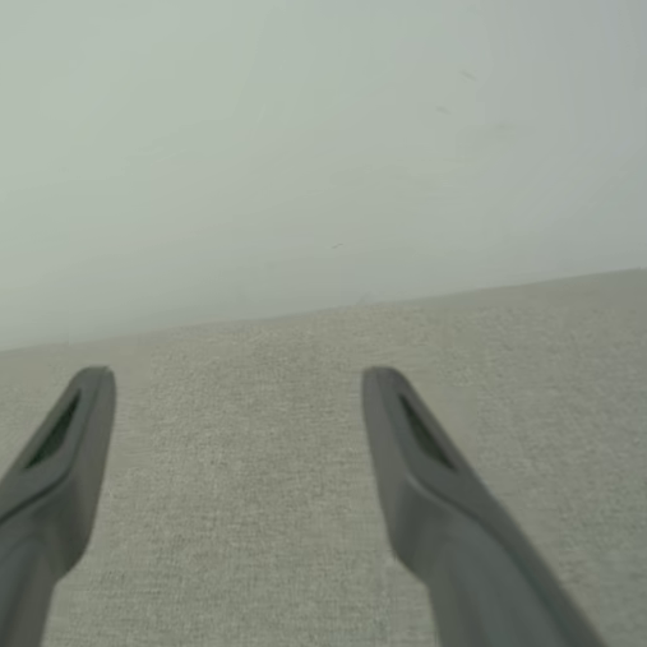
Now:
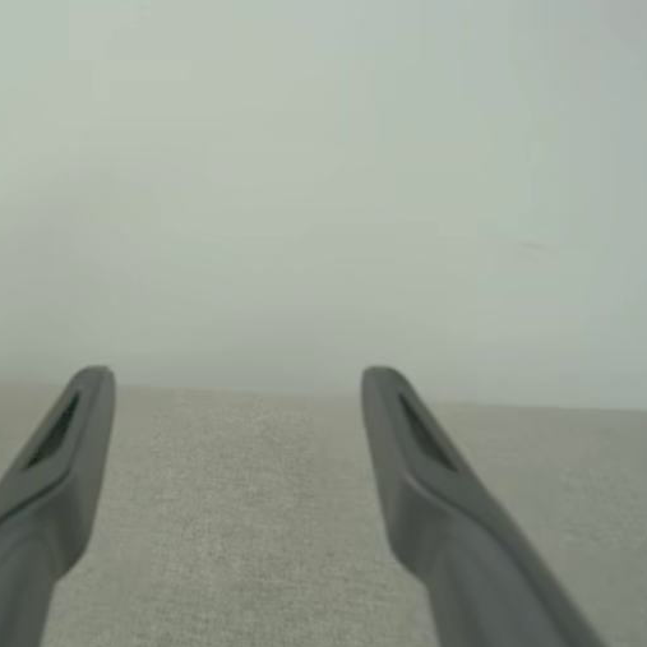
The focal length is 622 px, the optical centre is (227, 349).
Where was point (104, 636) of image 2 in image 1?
[121, 547]
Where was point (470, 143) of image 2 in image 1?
[422, 32]
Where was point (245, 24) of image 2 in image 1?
out of view
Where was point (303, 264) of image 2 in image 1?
[278, 187]
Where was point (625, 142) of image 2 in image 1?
[579, 1]
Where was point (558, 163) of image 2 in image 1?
[514, 37]
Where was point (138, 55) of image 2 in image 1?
[77, 5]
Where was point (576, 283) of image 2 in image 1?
[552, 157]
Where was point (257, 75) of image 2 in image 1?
[197, 3]
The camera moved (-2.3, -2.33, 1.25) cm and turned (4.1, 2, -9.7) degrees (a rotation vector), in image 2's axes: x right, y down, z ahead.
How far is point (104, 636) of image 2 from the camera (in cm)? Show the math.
In image 1: (121, 547)
Lens distortion: small
Corrected for the turn = (121, 547) rotated by (-4.1, -2, 9.7) degrees = (59, 575)
Disparity in y = 575 - 636 = -61 px
Pixels from centre = 575 - 349 = 226 px
Depth = (focal length · move down - pixels from centre · move ahead) / disparity = (622 · (-2.33) - 226 · 1.25) / (-61) = (-1449.26 - 282.5) / (-61) = -1731.76 / (-61) = 28.4 cm
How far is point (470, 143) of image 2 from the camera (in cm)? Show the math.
In image 1: (422, 32)
Lens distortion: small
Corrected for the turn = (422, 32) rotated by (-4.1, -2, 9.7) degrees = (438, 123)
Disparity in x = 438 - 470 = -32 px
Pixels from centre = 438 - 227 = 211 px
Depth = (focal length · move right - pixels from centre · move ahead) / disparity = (622 · (-2.3) - 211 · 1.25) / (-32) = (-1430.6 - 263.75) / (-32) = -1694.35 / (-32) = 52.9 cm
